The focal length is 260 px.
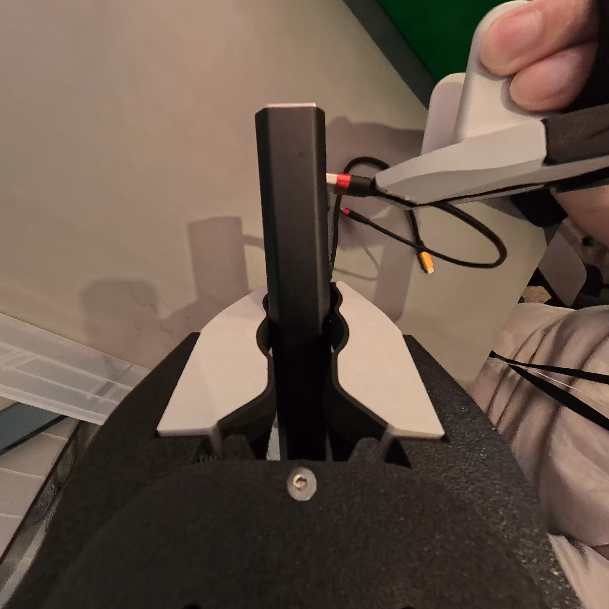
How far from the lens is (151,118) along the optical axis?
20.0 centimetres

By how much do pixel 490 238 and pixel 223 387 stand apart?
367 millimetres

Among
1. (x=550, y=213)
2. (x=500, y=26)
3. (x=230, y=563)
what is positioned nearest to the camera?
(x=230, y=563)

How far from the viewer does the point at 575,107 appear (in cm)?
8.8

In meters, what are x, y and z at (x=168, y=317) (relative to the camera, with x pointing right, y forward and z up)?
(-0.117, 0.220, -0.011)

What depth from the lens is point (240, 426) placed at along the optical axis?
67 millimetres

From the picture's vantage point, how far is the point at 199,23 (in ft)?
0.661

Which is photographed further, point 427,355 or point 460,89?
point 460,89

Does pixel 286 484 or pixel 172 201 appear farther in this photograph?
pixel 172 201

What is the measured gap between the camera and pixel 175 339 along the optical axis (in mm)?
224

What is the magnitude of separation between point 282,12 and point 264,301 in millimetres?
270

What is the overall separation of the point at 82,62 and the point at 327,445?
0.978ft

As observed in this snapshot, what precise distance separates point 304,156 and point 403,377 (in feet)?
0.255

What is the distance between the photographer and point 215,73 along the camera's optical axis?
20.9 centimetres

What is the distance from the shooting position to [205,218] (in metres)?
0.220

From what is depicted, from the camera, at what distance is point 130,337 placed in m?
0.213

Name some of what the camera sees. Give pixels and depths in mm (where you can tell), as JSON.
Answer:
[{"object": "long black USB hub", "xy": [293, 214], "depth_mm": 89}, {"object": "white table", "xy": [132, 132], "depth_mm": 197}, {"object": "red collar", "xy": [346, 185], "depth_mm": 115}, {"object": "clear plastic bin", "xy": [49, 369]}]

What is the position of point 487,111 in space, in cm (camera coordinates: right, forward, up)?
(6.6, 9.2, 6.9)
